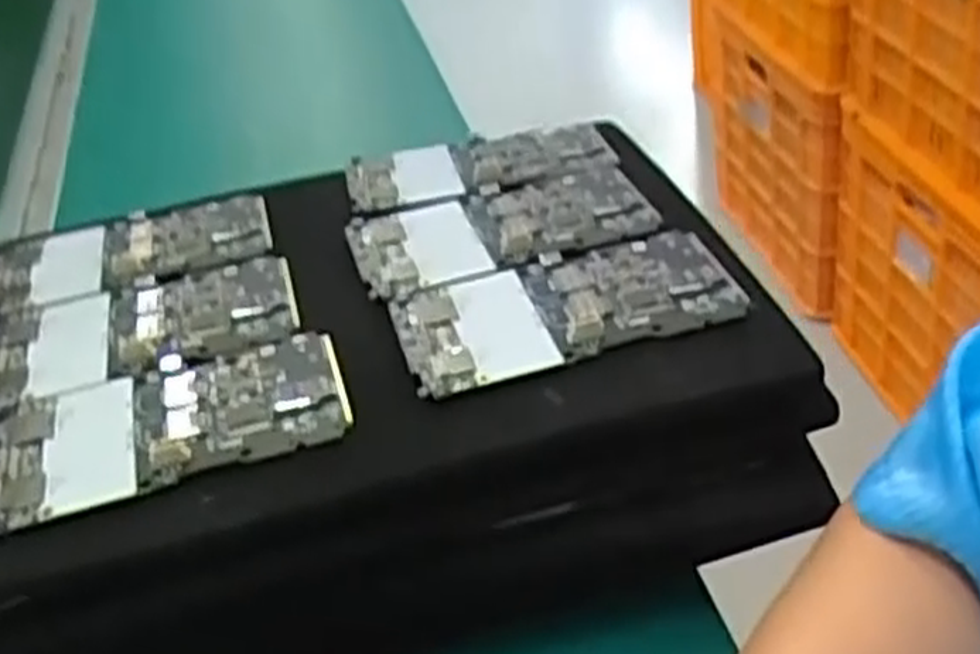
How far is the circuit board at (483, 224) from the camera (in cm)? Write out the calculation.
Endpoints: (356, 266), (650, 204)
Physical size ≈ 13.2 cm
Apparent size = √((650 − 356)² + (266 − 204)²) = 300 px
Focal length ≈ 1070 px
Depth = focal length × physical size / apparent size = 1070 × 13.2 / 300 = 47.1 cm
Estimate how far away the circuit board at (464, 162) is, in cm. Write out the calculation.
Endpoints: (347, 191), (608, 143)
Physical size ≈ 13.0 cm
Apparent size = √((608 − 347)² + (191 − 143)²) = 265 px
Depth = focal length × physical size / apparent size = 1070 × 13.0 / 265 = 52.5 cm
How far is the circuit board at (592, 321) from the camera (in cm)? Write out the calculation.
Endpoints: (404, 354), (725, 269)
Physical size ≈ 12.9 cm
Apparent size = √((725 − 404)² + (354 − 269)²) = 332 px
Depth = focal length × physical size / apparent size = 1070 × 12.9 / 332 = 41.6 cm
